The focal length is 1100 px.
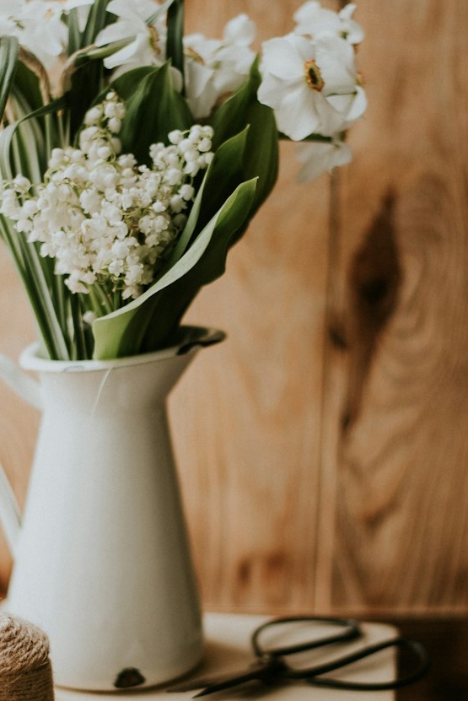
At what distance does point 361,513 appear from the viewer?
1129mm

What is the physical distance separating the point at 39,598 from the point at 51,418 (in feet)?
0.45

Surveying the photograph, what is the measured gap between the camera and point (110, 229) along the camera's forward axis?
28.4 inches

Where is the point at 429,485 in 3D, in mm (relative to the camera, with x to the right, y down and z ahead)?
(202, 139, 1121)

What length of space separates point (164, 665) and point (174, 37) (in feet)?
1.56

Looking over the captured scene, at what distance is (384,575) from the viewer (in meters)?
1.13

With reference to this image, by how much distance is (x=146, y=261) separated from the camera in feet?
2.50

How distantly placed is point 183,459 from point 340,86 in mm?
470

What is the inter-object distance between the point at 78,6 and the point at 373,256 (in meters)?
0.43

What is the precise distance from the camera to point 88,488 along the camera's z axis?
32.3 inches

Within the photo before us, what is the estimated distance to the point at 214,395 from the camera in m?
1.11

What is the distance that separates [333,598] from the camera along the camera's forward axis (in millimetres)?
1141

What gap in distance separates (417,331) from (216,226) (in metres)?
0.44

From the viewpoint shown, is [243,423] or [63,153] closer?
[63,153]

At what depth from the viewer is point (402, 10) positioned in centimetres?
107

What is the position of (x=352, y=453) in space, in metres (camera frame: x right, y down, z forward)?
(0.12, 0.11, 1.12)

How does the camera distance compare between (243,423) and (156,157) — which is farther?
(243,423)

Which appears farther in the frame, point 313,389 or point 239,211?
point 313,389

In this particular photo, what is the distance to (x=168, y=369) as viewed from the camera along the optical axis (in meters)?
0.82

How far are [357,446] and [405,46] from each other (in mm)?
397

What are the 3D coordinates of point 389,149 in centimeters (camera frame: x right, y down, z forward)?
(15, -20, 109)
